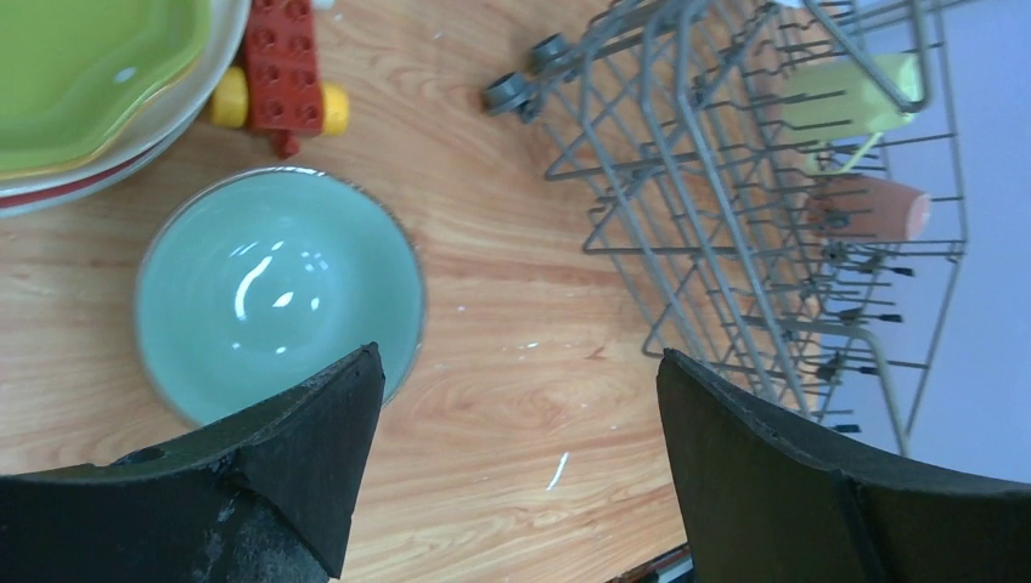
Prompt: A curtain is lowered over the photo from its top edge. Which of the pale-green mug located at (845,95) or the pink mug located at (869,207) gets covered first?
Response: The pale-green mug.

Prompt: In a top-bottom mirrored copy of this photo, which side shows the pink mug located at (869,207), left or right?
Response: Right.

